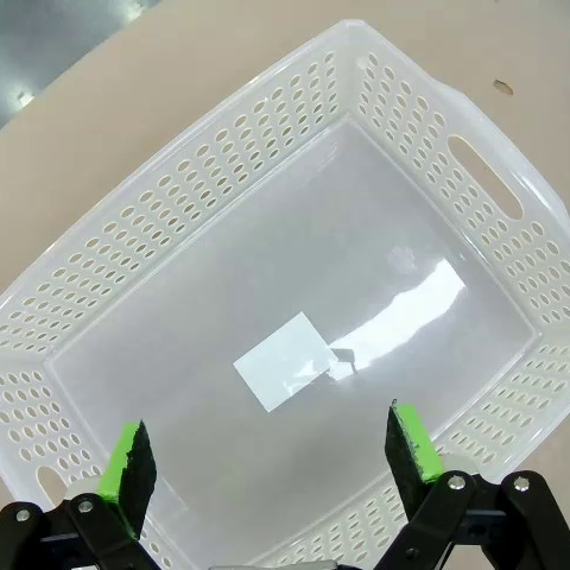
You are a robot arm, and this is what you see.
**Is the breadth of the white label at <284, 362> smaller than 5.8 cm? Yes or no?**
Yes.

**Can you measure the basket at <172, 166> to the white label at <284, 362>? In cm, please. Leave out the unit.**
12.3

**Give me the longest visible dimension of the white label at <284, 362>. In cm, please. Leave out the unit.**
5.0

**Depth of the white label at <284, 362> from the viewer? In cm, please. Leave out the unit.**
24.2

